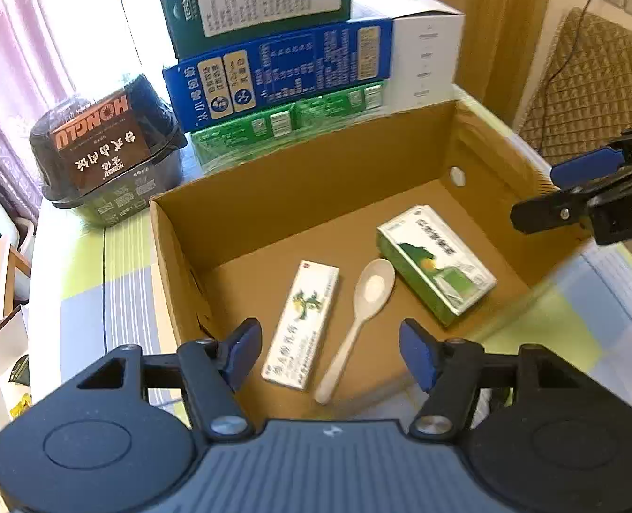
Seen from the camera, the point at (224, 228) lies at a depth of 13.6 in.
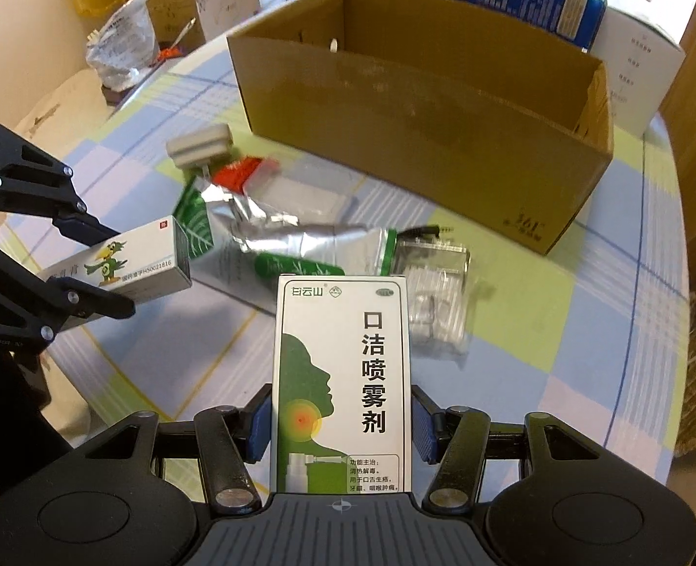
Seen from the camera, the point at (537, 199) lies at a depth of 10.1 in.
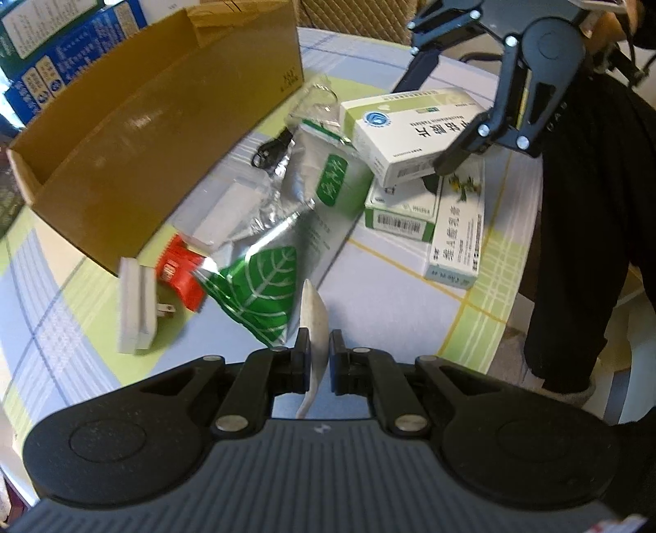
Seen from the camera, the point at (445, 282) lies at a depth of 8.7 in.
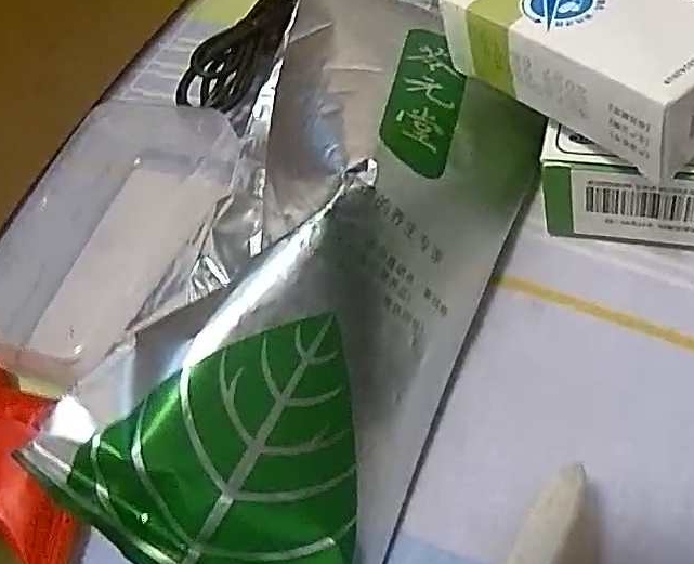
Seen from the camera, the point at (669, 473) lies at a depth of 6.6 in.
